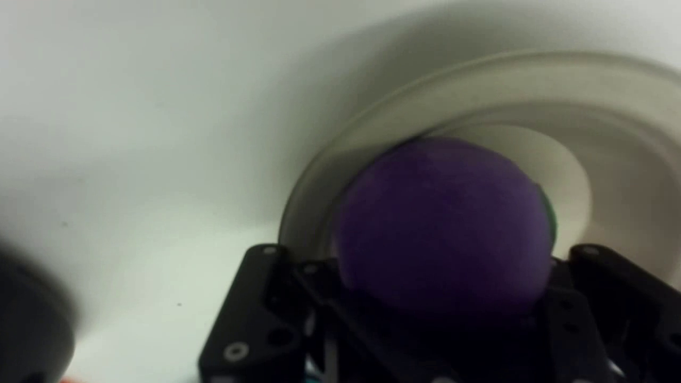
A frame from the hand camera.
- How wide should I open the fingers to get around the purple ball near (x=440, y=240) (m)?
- 0.057 m
